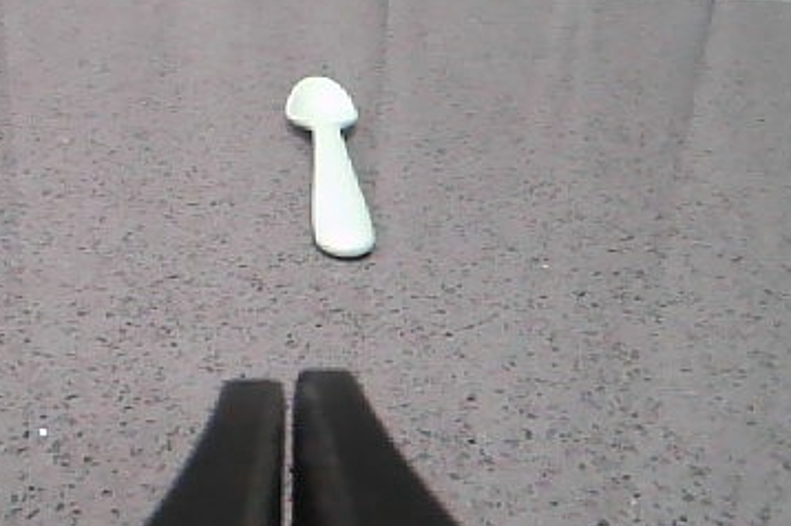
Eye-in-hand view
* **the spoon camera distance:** 50 cm
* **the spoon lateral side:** right
